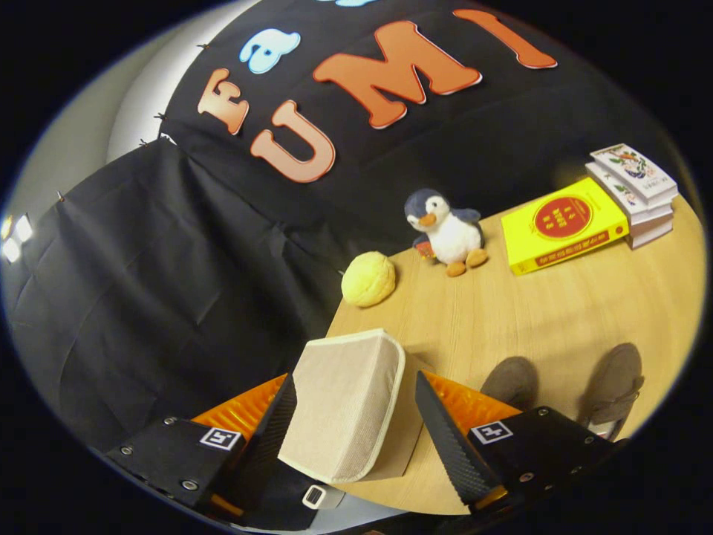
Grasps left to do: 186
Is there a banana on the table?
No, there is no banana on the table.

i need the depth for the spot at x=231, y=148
Maybe 819mm.

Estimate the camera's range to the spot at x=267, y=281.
About 1047mm.

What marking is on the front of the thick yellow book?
A red circle with yellow writing

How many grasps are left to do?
There are 186 grasps left to do.

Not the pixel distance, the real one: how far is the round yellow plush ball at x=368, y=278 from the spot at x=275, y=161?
Roughly 638mm in a straight line.

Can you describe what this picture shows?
A two-fingered gripper is around a beige fabric-covered box at a wooden table that also holds soft toys, books and a pair of shoes, with a black cloth backdrop behind.

